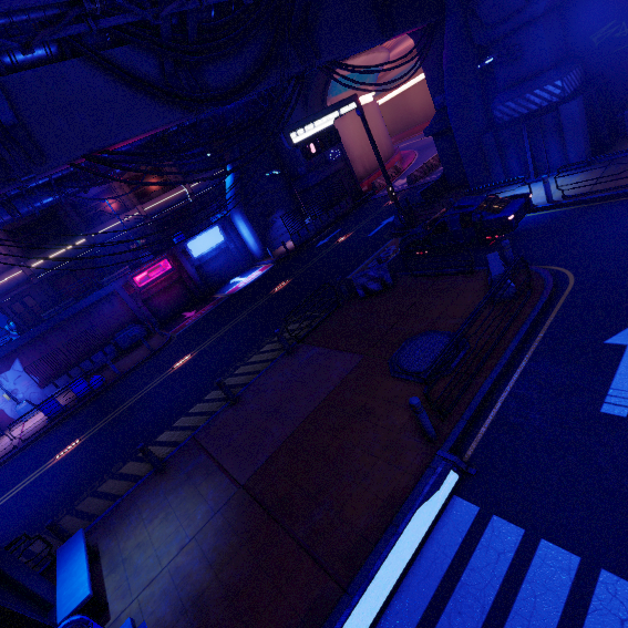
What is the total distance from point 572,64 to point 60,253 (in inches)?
1390

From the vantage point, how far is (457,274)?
40.5 ft

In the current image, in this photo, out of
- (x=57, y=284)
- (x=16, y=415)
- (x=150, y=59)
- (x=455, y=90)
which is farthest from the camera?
(x=57, y=284)

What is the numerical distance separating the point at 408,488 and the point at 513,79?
17984mm

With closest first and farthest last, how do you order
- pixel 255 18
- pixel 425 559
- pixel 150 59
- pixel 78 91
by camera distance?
pixel 425 559 → pixel 78 91 → pixel 150 59 → pixel 255 18

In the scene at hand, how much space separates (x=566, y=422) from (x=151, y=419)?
47.4 ft

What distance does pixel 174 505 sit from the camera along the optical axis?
30.3 ft

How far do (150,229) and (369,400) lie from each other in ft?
104

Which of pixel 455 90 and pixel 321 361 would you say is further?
pixel 455 90

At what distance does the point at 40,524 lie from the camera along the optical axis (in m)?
12.0

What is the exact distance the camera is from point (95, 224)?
31.5m

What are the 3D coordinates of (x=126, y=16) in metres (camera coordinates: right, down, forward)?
(-3.65, -5.82, 6.97)

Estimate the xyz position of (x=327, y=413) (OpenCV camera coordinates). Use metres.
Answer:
(0.36, 2.65, 9.41)

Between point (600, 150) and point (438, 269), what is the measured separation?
32.0 ft

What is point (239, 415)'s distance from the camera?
1142 cm

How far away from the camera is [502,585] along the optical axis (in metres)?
4.83

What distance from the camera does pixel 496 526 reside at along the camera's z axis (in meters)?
5.45

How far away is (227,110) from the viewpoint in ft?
86.5

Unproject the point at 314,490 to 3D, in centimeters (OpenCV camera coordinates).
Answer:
(1, 372, 749)

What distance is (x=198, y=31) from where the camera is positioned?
10.6 meters

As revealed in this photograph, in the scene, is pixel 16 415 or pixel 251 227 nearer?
pixel 16 415

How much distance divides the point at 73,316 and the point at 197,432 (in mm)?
19888

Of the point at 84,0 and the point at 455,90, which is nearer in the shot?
the point at 84,0
